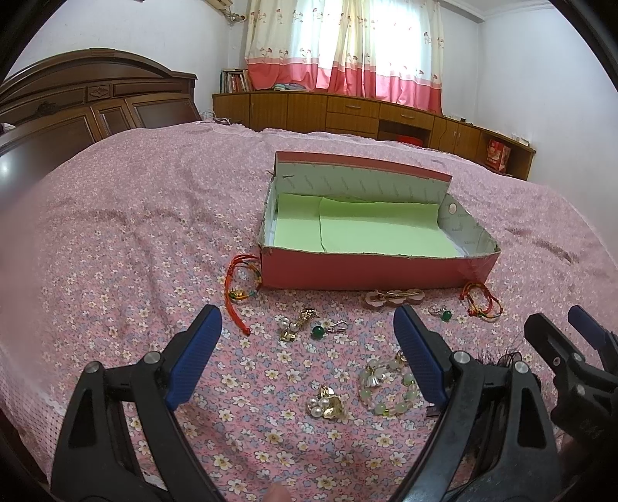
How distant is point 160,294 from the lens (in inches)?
7.15

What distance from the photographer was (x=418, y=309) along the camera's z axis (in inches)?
7.60

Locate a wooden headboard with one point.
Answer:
[77,100]

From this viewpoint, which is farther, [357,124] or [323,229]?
[357,124]

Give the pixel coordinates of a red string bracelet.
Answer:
(241, 285)

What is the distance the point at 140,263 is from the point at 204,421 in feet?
0.578

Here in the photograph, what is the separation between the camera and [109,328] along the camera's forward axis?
14.2 centimetres

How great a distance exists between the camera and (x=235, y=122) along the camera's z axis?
1.986m

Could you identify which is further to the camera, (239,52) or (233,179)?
(239,52)

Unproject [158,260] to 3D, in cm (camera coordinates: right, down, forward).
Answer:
(-15.6, 1.5, 21.8)

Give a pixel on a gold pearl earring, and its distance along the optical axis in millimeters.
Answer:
(294, 325), 180 millimeters

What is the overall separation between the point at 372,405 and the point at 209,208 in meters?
0.294

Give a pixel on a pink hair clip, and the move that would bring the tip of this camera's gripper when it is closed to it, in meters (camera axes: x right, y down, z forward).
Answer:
[394,297], offset (0.080, 0.011, 0.068)

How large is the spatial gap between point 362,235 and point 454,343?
16.8cm

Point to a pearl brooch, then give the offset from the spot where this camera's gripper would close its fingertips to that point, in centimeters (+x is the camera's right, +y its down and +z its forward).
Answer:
(329, 402), offset (1.6, 6.6, -0.1)

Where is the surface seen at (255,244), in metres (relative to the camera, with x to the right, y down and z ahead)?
(-0.053, -0.003, 0.252)

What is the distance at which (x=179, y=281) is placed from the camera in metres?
0.201

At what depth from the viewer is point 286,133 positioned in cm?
115.2

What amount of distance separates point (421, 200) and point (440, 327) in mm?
209

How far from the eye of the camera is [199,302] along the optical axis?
18.7cm

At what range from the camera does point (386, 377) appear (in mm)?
142

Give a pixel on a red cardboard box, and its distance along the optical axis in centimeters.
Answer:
(366, 272), 18.9 centimeters
